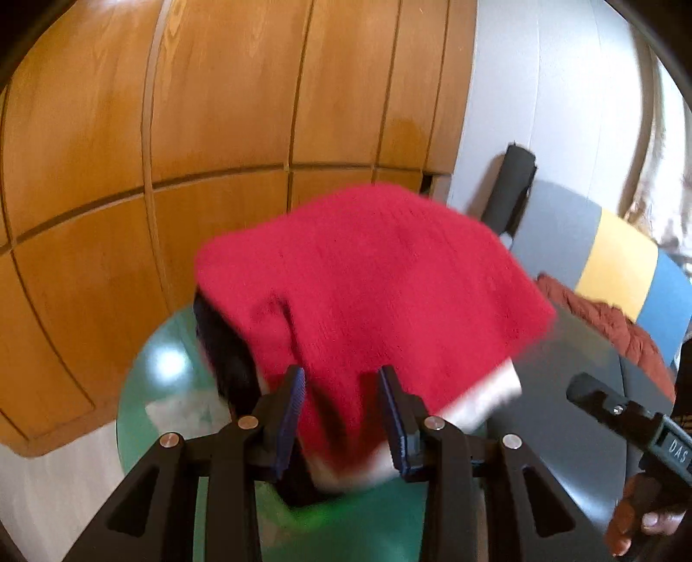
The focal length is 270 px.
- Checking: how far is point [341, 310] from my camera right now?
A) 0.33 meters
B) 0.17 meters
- B) 0.17 meters
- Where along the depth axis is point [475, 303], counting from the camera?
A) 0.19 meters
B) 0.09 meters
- A) 0.19 meters
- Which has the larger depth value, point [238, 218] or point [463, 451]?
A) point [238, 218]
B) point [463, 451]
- A) point [238, 218]
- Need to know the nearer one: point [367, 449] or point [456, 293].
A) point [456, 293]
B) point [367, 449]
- B) point [367, 449]
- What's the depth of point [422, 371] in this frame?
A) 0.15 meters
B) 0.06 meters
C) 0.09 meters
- A) 0.15 meters
